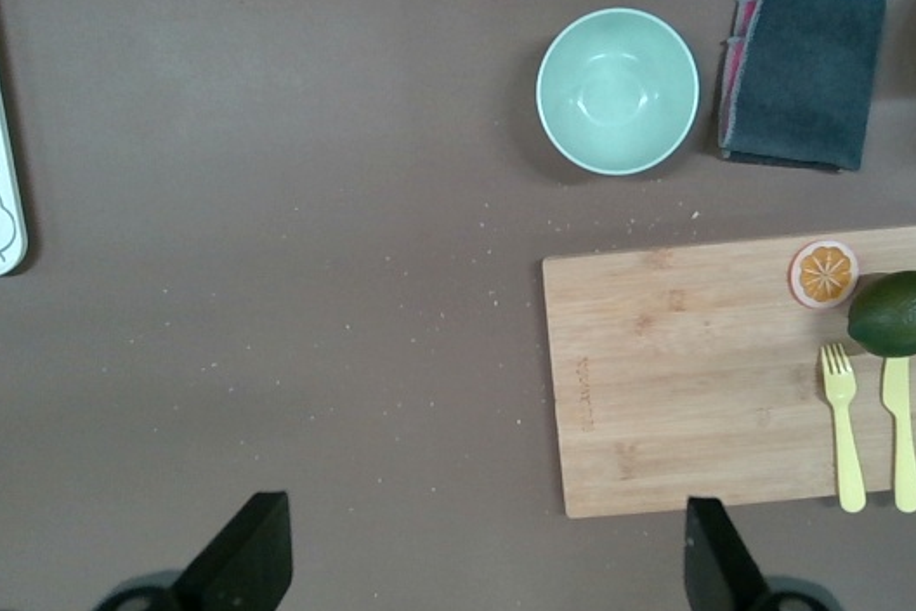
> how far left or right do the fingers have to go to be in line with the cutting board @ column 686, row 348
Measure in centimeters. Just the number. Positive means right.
+14
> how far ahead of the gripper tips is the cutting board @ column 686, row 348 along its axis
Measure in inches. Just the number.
16
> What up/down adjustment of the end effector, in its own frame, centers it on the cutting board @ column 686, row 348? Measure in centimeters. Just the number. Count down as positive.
+5
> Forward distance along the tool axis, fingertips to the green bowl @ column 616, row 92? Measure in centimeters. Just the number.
39
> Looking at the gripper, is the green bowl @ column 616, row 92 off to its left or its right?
right
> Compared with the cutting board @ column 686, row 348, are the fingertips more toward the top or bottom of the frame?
bottom
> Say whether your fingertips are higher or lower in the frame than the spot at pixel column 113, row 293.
lower
